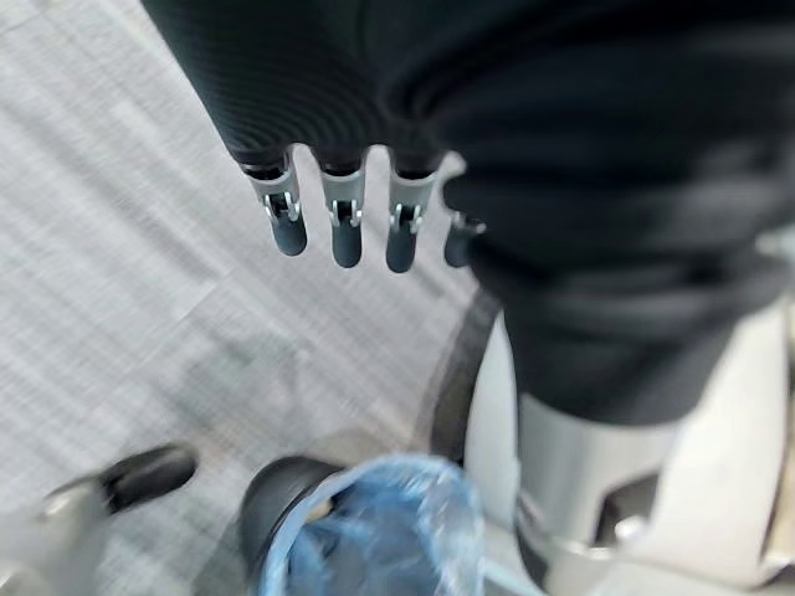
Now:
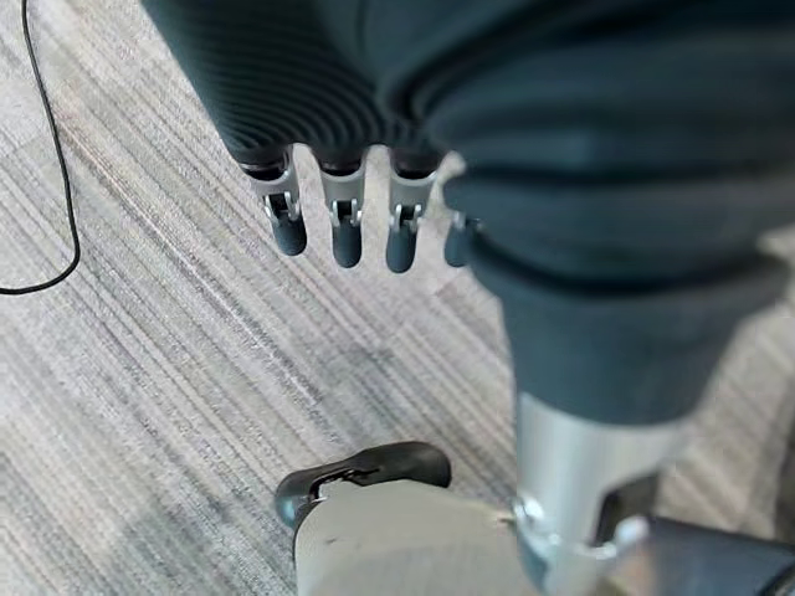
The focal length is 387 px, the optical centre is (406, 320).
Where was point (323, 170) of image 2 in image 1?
on the gripper
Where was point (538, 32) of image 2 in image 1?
on the gripper
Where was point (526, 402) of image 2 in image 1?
on the gripper
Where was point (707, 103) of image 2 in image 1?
on the gripper
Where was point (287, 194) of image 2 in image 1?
on the gripper
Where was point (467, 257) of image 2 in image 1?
on the gripper
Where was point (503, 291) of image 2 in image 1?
on the gripper
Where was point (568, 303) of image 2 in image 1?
on the gripper
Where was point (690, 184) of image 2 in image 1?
on the gripper
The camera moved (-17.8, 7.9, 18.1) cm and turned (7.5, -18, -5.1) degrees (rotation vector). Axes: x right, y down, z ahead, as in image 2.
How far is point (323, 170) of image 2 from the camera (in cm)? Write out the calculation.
In image 1: it moves with the camera, so can't triangulate
Estimated depth ≈ 15.4 cm
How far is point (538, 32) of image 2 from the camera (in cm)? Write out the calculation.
In image 1: it moves with the camera, so can't triangulate
Estimated depth ≈ 4.1 cm
